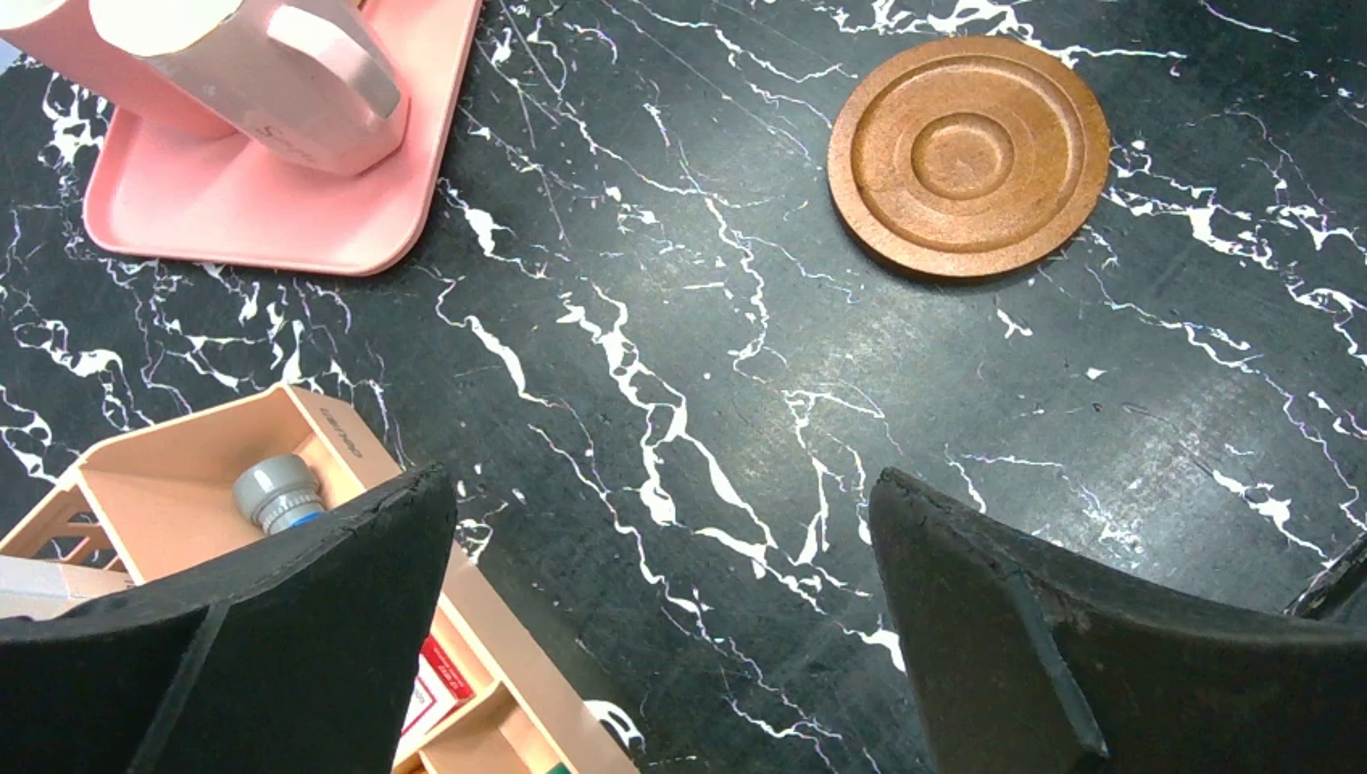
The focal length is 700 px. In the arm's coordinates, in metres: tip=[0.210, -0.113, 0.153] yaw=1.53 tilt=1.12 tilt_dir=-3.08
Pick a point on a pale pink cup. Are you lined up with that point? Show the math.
Pale pink cup: pixel (282, 63)
Spot straight below the gripper: (736, 514)
Offset right in the picture ≈ -0.165 m
Offset up in the picture ≈ 0.172 m
Picture right, in the arm's axes = (cos(yaw), sin(yaw)) = (cos(1.53), sin(1.53)) = (0.041, 0.999)
Picture up, in the arm's axes = (-sin(yaw), cos(yaw)) = (-0.999, 0.041)
Move = offset right × picture right + offset up × picture up = -0.165 × (0.041, 0.999) + 0.172 × (-0.999, 0.041) = (-0.179, -0.158) m
New position = tip + move = (0.210, -0.113) + (-0.179, -0.158) = (0.031, -0.271) m
Length of the move = √((-0.179)² + (-0.158)²) = 0.239 m
Lined up (within 0.02 m)? 0.239 ≥ 0.02, so no
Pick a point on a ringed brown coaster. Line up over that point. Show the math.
Ringed brown coaster: pixel (971, 136)
Spot straight below the gripper: (736, 514)
Offset right in the picture ≈ 0.104 m
Offset up in the picture ≈ 0.154 m
Picture right, in the arm's axes = (cos(yaw), sin(yaw)) = (cos(1.53), sin(1.53)) = (0.041, 0.999)
Picture up, in the arm's axes = (-sin(yaw), cos(yaw)) = (-0.999, 0.041)
Move = offset right × picture right + offset up × picture up = 0.104 × (0.041, 0.999) + 0.154 × (-0.999, 0.041) = (-0.150, 0.110) m
New position = tip + move = (0.210, -0.113) + (-0.150, 0.110) = (0.060, -0.003) m
Length of the move = √((-0.150)² + 0.110²) = 0.186 m
Already lined up (within 0.02 m)? 0.186 ≥ 0.02, so no
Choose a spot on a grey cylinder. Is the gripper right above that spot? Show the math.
Grey cylinder: pixel (278, 499)
Spot straight below the gripper: (736, 514)
Offset right in the picture ≈ -0.199 m
Offset up in the picture ≈ 0.008 m
Picture right, in the arm's axes = (cos(yaw), sin(yaw)) = (cos(1.53), sin(1.53)) = (0.041, 0.999)
Picture up, in the arm's axes = (-sin(yaw), cos(yaw)) = (-0.999, 0.041)
Move = offset right × picture right + offset up × picture up = -0.199 × (0.041, 0.999) + 0.008 × (-0.999, 0.041) = (-0.016, -0.198) m
New position = tip + move = (0.210, -0.113) + (-0.016, -0.198) = (0.194, -0.311) m
Length of the move = √((-0.016)² + (-0.198)²) = 0.199 m
Lined up (within 0.02 m)? 0.199 ≥ 0.02, so no
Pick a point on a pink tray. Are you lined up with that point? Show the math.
Pink tray: pixel (192, 200)
Spot straight below the gripper: (736, 514)
Offset right in the picture ≈ -0.302 m
Offset up in the picture ≈ 0.177 m
Picture right, in the arm's axes = (cos(yaw), sin(yaw)) = (cos(1.53), sin(1.53)) = (0.041, 0.999)
Picture up, in the arm's axes = (-sin(yaw), cos(yaw)) = (-0.999, 0.041)
Move = offset right × picture right + offset up × picture up = -0.302 × (0.041, 0.999) + 0.177 × (-0.999, 0.041) = (-0.189, -0.294) m
New position = tip + move = (0.210, -0.113) + (-0.189, -0.294) = (0.021, -0.407) m
Length of the move = √((-0.189)² + (-0.294)²) = 0.350 m
Lined up (within 0.02 m)? 0.350 ≥ 0.02, so no
